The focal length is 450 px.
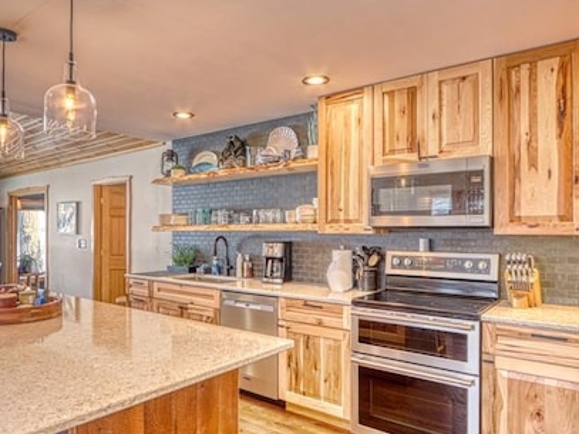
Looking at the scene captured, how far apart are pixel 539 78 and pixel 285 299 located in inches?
81.3

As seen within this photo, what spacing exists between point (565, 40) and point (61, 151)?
236 inches

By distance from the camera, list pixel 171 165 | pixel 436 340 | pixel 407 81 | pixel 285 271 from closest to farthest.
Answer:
pixel 436 340
pixel 407 81
pixel 285 271
pixel 171 165

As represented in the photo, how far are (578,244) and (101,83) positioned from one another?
3157 mm

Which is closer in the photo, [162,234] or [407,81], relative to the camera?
[407,81]

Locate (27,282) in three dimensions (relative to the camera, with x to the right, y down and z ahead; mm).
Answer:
(-1520, 380, 2476)

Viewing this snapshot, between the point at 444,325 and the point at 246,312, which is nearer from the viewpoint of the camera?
the point at 444,325

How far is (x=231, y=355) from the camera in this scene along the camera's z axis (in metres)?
1.51

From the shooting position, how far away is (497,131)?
2.69 metres

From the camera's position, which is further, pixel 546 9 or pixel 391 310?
pixel 391 310

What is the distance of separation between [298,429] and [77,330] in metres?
1.77

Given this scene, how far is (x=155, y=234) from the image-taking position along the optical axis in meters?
5.27

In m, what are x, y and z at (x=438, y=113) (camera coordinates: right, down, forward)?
(0.92, -0.65, 2.87)

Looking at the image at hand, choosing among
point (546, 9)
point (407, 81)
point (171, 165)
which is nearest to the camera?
point (546, 9)

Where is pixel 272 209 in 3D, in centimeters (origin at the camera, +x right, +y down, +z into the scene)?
(-16, -6, 402)

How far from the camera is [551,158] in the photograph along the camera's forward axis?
8.35ft

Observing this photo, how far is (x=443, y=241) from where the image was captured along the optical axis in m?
3.13

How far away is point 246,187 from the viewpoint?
14.1ft

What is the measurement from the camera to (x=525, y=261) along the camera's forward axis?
2.76 m

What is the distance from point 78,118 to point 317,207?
6.20ft

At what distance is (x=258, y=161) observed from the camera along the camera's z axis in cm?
392

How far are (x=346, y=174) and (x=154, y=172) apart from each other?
9.70ft

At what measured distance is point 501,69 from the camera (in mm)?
2666
